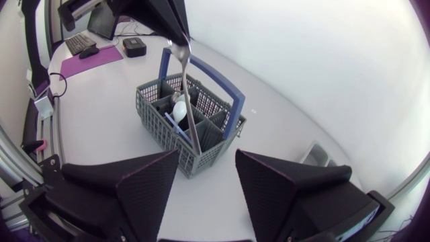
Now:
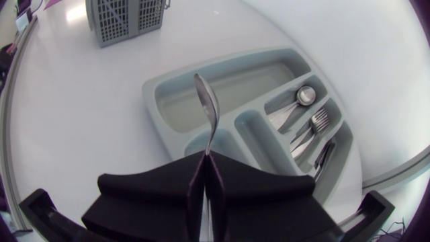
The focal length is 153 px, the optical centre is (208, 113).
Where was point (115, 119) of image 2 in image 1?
[234, 236]
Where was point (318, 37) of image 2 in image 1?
[328, 111]
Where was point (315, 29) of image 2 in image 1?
[326, 105]
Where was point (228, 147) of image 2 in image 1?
hidden
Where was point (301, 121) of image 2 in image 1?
hidden
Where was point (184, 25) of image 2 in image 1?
[242, 141]
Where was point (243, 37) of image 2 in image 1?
[281, 138]
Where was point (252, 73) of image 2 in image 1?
hidden
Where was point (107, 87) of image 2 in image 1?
[217, 217]
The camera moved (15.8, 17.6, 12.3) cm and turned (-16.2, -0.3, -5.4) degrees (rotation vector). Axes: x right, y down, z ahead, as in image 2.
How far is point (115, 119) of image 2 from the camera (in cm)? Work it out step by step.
Same point in image 1: (234, 236)
Lens distortion: too large to triangulate
Depth by eye ≈ 17.8 cm
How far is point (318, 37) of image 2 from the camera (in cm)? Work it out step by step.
Same point in image 1: (328, 111)
Lens distortion: too large to triangulate
Depth by eye ≈ 41.8 cm
